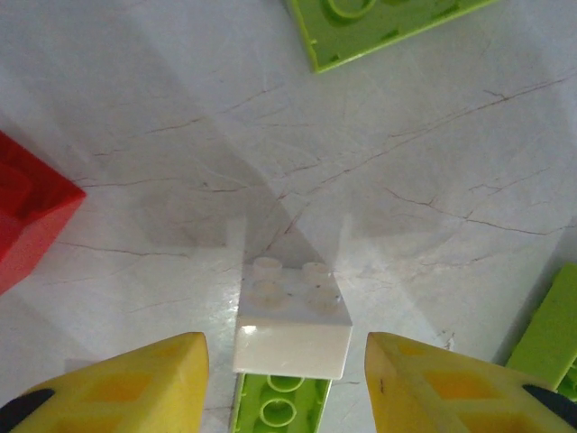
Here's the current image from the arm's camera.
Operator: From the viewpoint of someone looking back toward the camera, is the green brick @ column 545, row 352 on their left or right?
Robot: Left
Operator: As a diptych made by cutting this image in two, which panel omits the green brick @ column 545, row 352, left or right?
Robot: Left
